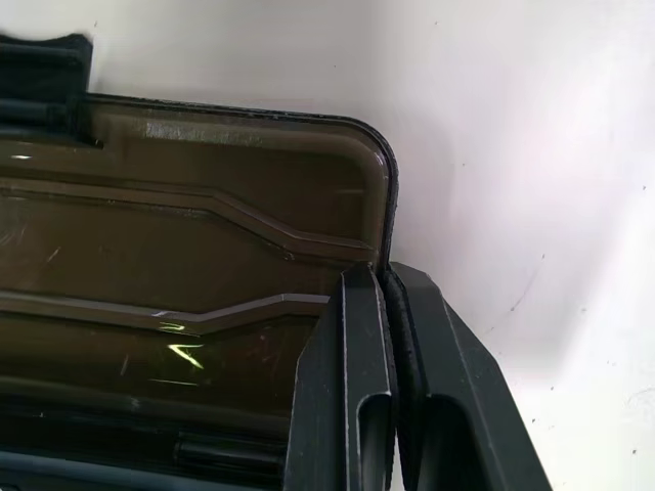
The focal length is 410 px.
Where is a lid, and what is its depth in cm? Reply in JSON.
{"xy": [107, 297], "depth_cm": 10.6}
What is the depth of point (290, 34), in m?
0.105
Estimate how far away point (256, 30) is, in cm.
10.6
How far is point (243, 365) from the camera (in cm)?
10.2
